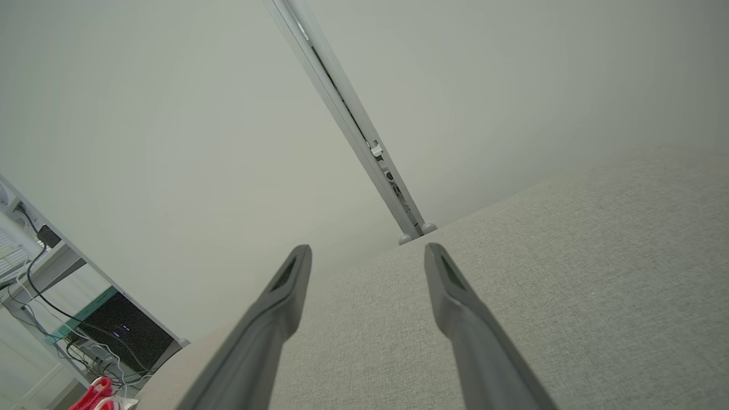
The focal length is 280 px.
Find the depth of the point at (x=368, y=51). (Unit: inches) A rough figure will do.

24 inches

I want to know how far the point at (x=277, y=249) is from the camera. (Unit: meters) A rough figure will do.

0.85 meters

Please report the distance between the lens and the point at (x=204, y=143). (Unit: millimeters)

719 millimeters

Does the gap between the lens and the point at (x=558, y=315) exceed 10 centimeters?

yep

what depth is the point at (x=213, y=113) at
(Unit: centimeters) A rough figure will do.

68 centimeters

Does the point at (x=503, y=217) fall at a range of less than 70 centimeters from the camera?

yep

